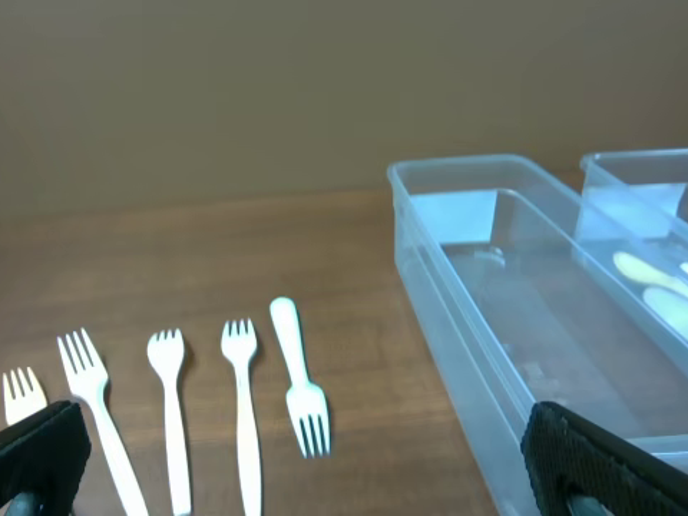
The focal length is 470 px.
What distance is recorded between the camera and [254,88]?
549mm

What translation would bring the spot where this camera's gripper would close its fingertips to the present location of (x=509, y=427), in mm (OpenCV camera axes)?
(84, 44, 125)

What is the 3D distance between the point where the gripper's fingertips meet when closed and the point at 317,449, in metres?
0.214

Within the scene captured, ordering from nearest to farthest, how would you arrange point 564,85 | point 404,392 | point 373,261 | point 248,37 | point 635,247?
point 404,392 < point 635,247 < point 373,261 < point 248,37 < point 564,85

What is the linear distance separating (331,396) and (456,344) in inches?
3.81

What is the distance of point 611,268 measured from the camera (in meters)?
0.372

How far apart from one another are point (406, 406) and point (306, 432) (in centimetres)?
7.2

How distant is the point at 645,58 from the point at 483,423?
1.858ft

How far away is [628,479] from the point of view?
69mm

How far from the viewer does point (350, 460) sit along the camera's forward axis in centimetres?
28.5

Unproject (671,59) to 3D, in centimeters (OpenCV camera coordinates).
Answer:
(41.1, -25.0, 61.5)

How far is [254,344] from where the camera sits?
0.367m

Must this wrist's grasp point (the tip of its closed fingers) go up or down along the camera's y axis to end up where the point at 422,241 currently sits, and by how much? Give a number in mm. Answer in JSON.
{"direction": "up", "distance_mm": 46}

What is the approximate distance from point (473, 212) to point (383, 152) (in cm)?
19.7

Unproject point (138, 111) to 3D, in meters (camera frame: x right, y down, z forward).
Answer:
(-0.247, -0.176, 0.540)

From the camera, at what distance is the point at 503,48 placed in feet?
1.881

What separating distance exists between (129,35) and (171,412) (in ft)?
1.361

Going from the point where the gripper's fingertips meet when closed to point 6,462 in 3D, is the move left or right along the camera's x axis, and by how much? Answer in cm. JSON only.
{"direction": "left", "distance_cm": 4.4}

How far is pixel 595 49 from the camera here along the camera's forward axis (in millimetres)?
592

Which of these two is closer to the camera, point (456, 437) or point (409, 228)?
point (456, 437)

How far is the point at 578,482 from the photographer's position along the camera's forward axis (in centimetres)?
8.0

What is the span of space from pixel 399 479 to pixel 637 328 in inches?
9.45

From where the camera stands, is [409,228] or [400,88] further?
[400,88]

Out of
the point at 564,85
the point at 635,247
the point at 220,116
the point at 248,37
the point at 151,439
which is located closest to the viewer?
the point at 151,439

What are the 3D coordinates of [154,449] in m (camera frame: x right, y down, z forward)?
(-0.122, 0.123, 0.289)

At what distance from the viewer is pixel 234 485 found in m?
0.269
